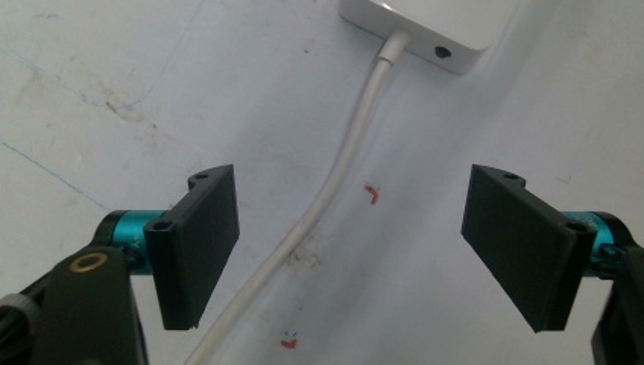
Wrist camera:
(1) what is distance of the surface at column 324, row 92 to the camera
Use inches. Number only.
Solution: 7.6
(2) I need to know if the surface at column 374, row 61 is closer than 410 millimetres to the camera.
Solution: yes
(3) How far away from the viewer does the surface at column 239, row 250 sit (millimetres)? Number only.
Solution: 192
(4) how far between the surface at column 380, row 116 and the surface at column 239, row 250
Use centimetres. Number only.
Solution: 11.2
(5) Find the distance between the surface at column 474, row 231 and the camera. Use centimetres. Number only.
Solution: 11.5
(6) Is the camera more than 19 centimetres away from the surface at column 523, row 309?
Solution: no
